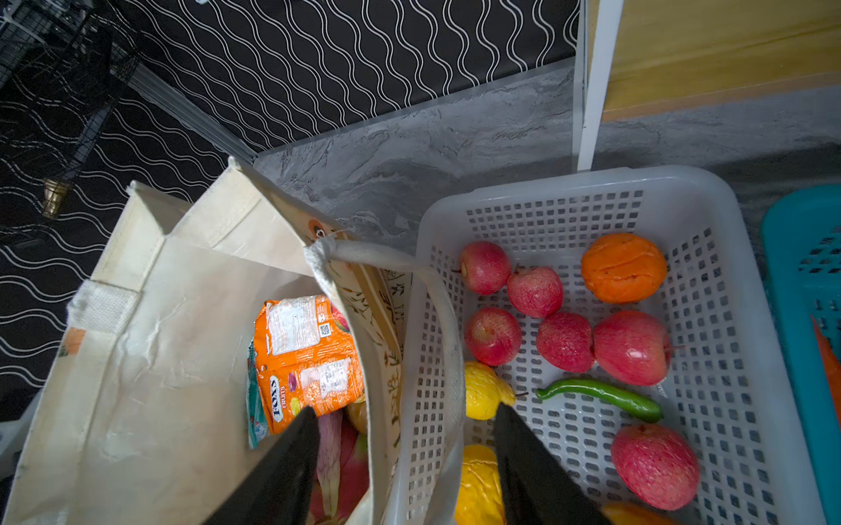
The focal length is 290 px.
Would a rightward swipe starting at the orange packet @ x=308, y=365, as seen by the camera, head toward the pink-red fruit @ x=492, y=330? yes
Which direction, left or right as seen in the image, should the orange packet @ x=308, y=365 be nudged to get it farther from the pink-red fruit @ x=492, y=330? left
